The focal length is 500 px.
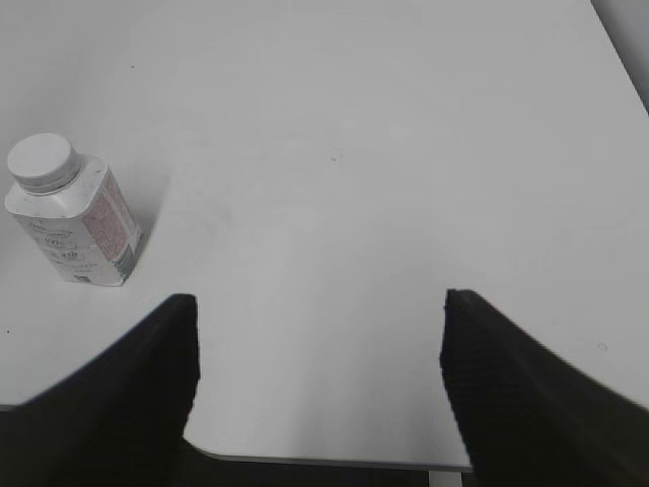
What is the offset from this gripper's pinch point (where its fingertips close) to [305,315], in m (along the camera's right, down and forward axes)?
(-0.015, 0.043, 0.258)

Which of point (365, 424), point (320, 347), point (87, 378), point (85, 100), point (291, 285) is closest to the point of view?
point (87, 378)

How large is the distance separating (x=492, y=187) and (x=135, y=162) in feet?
1.101

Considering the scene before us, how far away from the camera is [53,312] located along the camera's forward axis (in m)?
0.385

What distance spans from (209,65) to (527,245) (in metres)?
0.392

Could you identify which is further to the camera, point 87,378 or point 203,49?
point 203,49

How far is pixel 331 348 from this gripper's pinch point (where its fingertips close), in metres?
0.250

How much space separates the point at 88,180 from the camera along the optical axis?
1.113 feet

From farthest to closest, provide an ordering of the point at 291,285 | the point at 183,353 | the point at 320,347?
the point at 291,285, the point at 320,347, the point at 183,353

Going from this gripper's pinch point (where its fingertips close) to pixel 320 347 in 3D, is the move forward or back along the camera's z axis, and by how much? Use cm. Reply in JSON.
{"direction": "forward", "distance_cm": 24.2}

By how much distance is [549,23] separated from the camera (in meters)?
0.606

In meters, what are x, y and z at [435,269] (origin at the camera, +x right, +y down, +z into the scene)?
(0.088, 0.036, 0.402)

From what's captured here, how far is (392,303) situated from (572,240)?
163 millimetres

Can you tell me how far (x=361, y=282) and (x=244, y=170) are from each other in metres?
0.162

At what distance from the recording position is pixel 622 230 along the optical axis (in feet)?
1.381

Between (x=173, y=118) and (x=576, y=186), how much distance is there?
39.6 centimetres

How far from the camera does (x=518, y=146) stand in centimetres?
48.3

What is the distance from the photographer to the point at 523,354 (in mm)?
88

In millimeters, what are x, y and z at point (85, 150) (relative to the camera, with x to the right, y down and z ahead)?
(-236, -72, 489)

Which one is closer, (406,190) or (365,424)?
(365,424)

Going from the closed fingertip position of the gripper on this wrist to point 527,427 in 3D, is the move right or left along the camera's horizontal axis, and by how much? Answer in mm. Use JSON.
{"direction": "right", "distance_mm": 32}

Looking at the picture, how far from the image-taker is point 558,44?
580mm

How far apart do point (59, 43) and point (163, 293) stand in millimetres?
392

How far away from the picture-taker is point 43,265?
411 millimetres

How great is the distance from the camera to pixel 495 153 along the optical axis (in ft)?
1.568

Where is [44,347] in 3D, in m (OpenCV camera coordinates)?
(-0.207, 0.090, 0.367)

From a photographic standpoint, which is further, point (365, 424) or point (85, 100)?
point (85, 100)
